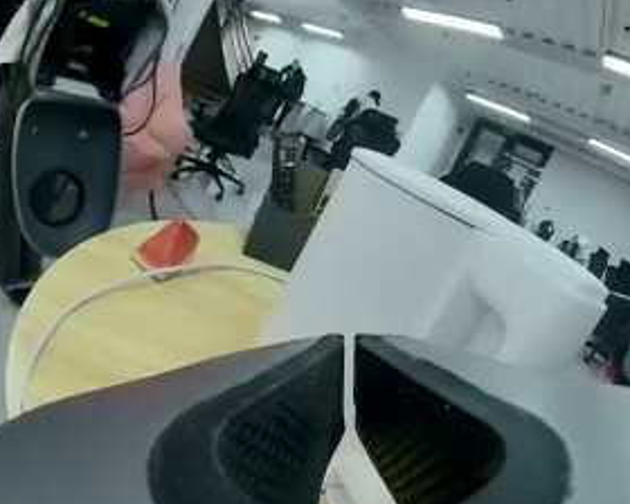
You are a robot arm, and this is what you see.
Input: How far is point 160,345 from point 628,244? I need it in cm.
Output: My estimate is 542.6 cm.
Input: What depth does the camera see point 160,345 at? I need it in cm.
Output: Somewhere near 31.0 cm.
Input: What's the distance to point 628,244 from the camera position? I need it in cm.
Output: 357.0 cm.
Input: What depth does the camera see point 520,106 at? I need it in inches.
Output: 152.5 in, roughly.
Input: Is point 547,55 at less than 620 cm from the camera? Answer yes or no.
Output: Yes.
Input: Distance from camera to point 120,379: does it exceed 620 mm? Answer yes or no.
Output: No.
